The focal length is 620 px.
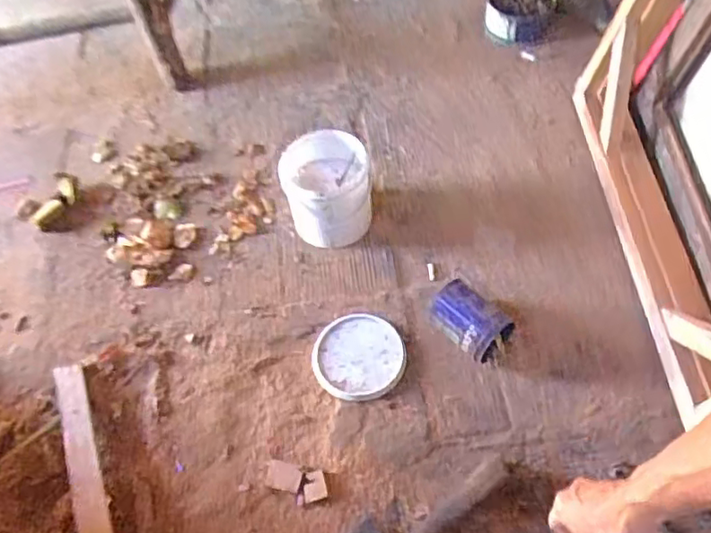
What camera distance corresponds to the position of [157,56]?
1480 millimetres

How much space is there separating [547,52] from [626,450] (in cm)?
96.7

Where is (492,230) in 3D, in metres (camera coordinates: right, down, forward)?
(0.297, -0.079, 1.344)

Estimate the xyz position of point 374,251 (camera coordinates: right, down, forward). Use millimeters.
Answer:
(42, -32, 1345)

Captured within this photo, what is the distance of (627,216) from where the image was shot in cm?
125.4

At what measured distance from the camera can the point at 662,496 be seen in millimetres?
499

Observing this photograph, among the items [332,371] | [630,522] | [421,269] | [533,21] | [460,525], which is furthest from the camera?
[533,21]

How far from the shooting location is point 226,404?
4.004 feet

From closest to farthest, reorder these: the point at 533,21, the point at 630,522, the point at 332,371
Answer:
the point at 630,522 < the point at 332,371 < the point at 533,21

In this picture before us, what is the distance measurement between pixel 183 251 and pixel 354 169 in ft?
1.365

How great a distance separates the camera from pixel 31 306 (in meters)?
1.309

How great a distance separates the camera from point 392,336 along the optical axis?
1.228m

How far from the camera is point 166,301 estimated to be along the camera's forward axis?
1.301 metres

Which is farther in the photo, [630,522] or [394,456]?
[394,456]

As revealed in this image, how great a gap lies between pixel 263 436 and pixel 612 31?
110.2cm

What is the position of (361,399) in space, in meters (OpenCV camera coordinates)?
(0.011, 0.256, 1.189)

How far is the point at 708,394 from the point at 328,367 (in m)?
0.673

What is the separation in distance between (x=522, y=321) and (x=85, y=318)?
0.882 metres

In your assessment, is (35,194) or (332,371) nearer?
(332,371)

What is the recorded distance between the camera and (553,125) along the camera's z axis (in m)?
1.479

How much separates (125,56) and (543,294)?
1227 mm

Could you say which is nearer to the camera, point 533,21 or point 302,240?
point 302,240

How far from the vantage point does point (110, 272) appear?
1.322 metres
